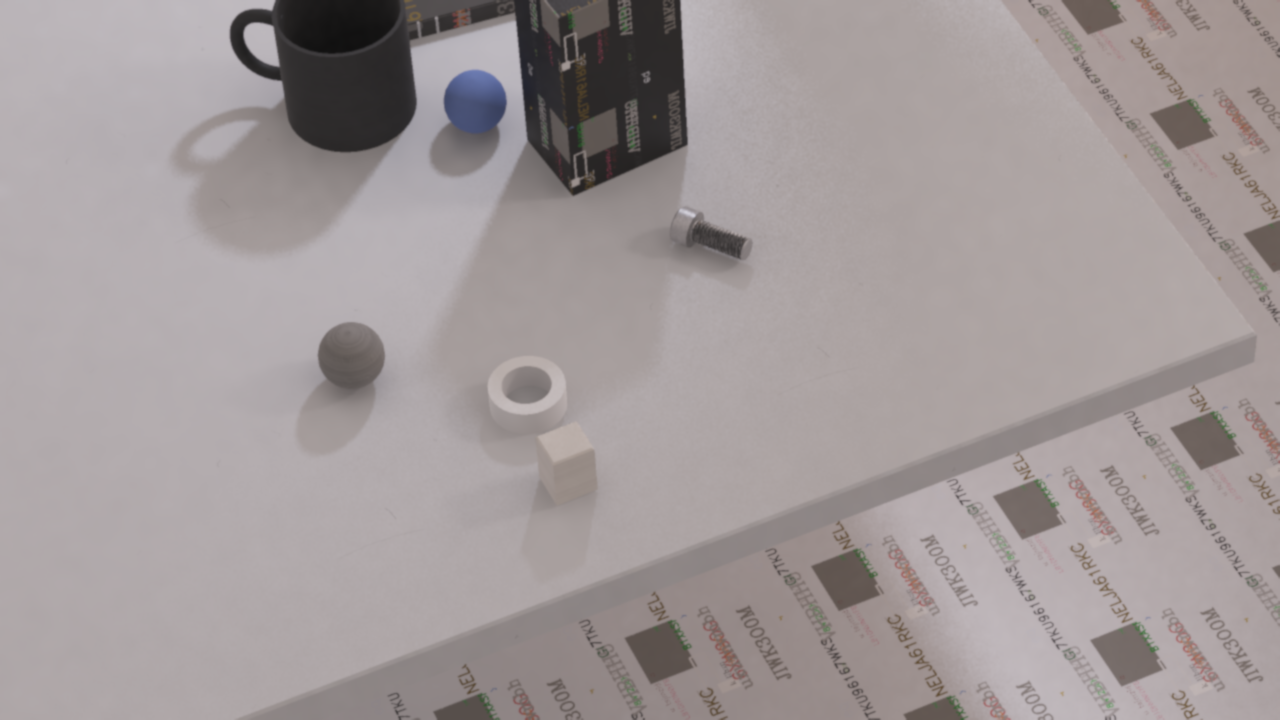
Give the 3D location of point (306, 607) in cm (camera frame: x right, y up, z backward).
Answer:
(-20.3, -15.0, -236.5)

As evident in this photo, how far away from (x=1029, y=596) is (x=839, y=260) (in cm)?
73.5

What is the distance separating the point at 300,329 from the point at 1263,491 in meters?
1.057

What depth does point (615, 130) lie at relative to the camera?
100.95 inches

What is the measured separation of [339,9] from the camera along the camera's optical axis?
2.642 m

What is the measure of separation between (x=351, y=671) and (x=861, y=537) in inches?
38.73

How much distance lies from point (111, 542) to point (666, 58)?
48.3cm

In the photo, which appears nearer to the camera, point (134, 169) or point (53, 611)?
point (53, 611)

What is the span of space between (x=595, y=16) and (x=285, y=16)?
0.811 feet

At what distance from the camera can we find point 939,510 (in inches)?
128.44

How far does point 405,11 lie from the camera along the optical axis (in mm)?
2589

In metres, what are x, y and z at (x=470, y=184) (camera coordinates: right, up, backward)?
(-0.113, 0.117, -2.598)

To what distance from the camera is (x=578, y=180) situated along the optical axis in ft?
8.457

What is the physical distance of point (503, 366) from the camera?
8.080 feet

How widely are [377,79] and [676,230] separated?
0.228m

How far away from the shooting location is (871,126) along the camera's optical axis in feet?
8.587

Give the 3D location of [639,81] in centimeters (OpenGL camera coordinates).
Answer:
(0.0, 18.2, -254.5)

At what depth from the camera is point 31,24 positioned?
2.722 metres

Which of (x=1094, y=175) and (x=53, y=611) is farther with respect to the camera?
(x=1094, y=175)

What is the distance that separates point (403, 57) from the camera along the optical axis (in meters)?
2.597
